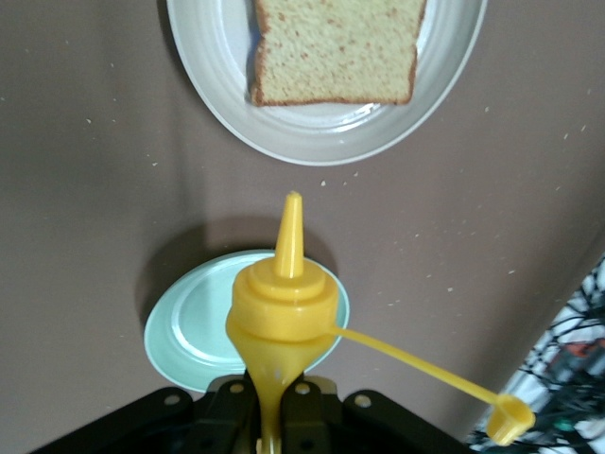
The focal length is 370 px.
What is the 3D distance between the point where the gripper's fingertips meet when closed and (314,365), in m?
0.286

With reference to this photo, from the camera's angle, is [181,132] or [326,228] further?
[326,228]

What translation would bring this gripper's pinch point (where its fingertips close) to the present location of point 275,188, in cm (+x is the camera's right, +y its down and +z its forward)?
(-1.4, -9.3, 14.1)

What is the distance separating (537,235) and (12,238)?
1.728 feet

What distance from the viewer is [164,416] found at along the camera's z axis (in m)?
0.102

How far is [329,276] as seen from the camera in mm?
135

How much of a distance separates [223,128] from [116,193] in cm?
9.4

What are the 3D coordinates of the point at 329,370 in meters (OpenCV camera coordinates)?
(0.032, 0.185, 0.477)

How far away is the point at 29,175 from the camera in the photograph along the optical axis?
0.249 meters

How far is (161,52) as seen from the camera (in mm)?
230

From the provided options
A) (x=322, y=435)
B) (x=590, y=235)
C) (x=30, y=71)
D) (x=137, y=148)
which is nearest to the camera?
(x=322, y=435)

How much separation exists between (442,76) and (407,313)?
0.287m

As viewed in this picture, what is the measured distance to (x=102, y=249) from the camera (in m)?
0.293

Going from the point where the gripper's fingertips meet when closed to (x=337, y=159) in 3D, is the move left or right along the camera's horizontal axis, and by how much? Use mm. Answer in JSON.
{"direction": "right", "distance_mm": 36}

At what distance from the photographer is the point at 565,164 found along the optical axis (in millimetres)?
383

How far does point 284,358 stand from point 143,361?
0.321 metres

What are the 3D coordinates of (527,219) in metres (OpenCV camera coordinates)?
(0.256, -0.010, 0.417)

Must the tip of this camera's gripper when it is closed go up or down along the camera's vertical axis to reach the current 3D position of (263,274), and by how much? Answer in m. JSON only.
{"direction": "up", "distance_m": 0.044}

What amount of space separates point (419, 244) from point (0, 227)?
36.6 centimetres

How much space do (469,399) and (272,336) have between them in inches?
26.62

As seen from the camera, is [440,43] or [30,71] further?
[440,43]

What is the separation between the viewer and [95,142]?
0.248 meters

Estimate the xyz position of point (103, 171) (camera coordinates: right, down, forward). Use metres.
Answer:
(-0.144, -0.041, 0.260)

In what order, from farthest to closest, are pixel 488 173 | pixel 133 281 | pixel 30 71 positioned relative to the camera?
pixel 488 173 > pixel 133 281 > pixel 30 71

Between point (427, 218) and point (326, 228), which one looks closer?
point (326, 228)

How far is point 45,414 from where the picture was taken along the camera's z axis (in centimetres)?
38.1

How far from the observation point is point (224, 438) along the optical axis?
8.8 cm
